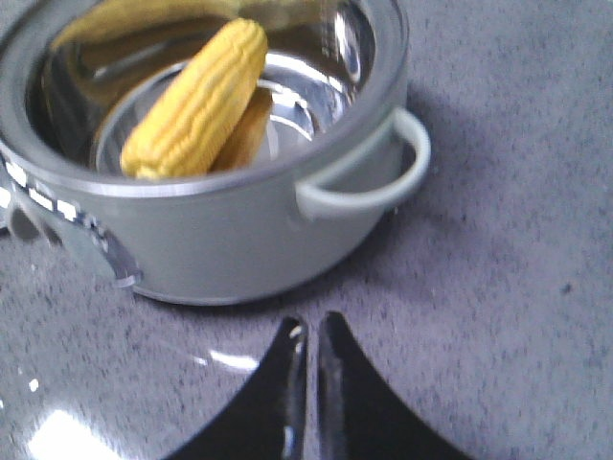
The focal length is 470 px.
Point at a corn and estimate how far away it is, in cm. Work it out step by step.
Pixel: (184, 131)
Opposite edges: (173, 83), (231, 131)
Apparent size = sqrt((231 - 173)^2 + (131 - 83)^2) = 75 px
Real size: about 4.5 cm
Distance from the camera = focal length * real size / apparent size = 470 * 4.5 / 75 = 28.2 cm
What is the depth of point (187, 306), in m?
0.313
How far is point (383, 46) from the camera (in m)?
0.248
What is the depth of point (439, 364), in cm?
27.9
